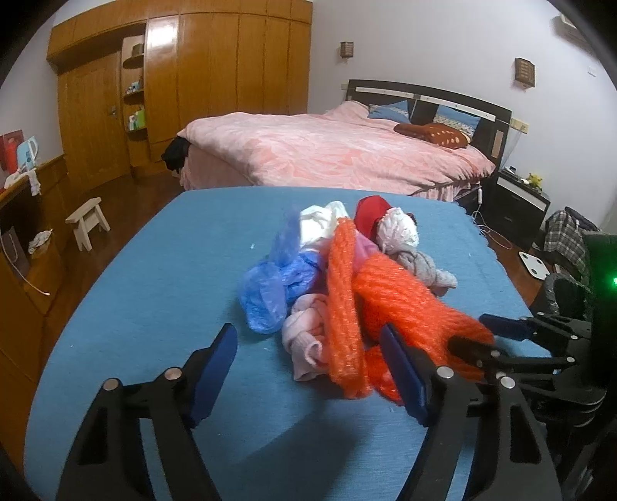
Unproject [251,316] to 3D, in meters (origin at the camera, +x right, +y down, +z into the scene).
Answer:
(-0.040, 0.038, 0.159)

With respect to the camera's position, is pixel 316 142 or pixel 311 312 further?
pixel 316 142

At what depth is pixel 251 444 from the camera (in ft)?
0.379

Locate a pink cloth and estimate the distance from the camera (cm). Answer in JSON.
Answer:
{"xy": [305, 332], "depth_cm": 15.4}

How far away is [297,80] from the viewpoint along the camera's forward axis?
8.809 ft

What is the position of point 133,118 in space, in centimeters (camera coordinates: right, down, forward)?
(-203.9, -168.2, 179.6)

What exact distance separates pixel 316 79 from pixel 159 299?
366.4cm

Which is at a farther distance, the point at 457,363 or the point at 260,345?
the point at 260,345

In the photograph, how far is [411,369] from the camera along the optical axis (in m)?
0.076

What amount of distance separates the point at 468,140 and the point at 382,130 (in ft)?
2.562

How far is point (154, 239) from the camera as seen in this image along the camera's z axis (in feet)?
0.954

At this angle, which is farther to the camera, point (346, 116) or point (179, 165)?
point (346, 116)

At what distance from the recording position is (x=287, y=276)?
16.9cm

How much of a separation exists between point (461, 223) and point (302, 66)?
3.561 meters

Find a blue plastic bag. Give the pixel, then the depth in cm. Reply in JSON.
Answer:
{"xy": [266, 293], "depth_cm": 15.3}

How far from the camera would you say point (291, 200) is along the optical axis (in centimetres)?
39.2

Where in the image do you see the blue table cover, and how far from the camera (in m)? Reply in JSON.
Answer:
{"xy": [162, 270], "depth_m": 0.241}

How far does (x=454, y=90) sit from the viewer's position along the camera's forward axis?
4.750 ft

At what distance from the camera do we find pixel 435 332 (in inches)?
5.62

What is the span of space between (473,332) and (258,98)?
3.387 metres
